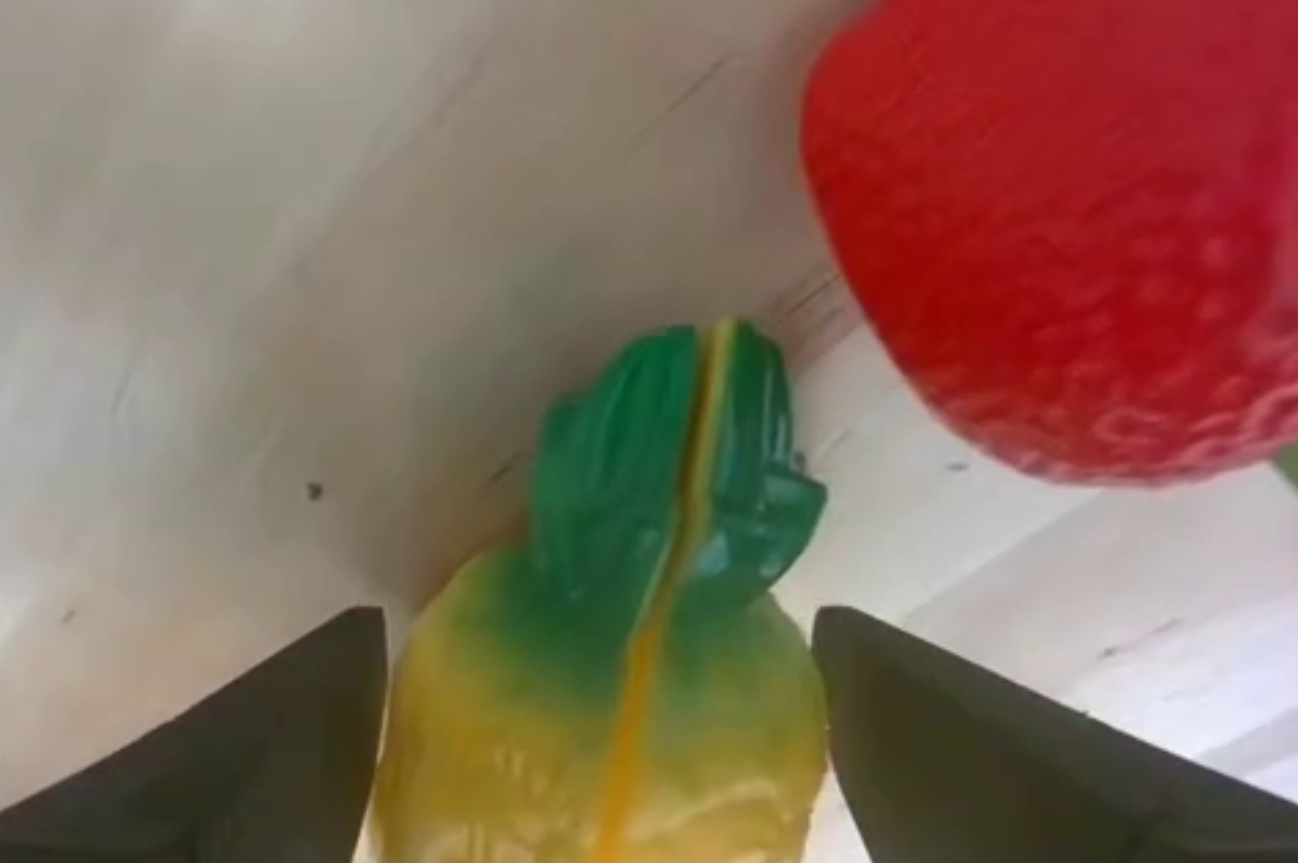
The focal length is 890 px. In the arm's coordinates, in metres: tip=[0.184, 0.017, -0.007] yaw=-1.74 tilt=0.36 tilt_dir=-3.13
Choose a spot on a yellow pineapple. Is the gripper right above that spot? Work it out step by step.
Yellow pineapple: at (599, 703)
Spot straight below the gripper: (614, 634)
Gap right in the picture ≈ -0.004 m
Gap up in the picture ≈ 0.011 m (measured parallel to the ground, though from here the point appears below the landing spot)
Picture right, in the arm's axes = (cos(yaw), sin(yaw)) = (cos(-1.74), sin(-1.74)) = (-0.168, -0.986)
Picture up, in the arm's axes = (-sin(yaw), cos(yaw)) = (0.986, -0.168)
Move = gap right * picture right + gap up * picture up = -0.004 * (-0.168, -0.986) + 0.011 * (0.986, -0.168) = (0.012, 0.002) m
Target = tip + move = (0.184, 0.017) + (0.012, 0.002) = (0.196, 0.019) m
Distance to move = sqrt(0.012^2 + 0.002^2) = 0.012 m
Lined up (within 0.02 m)? 0.012 < 0.02, so yes
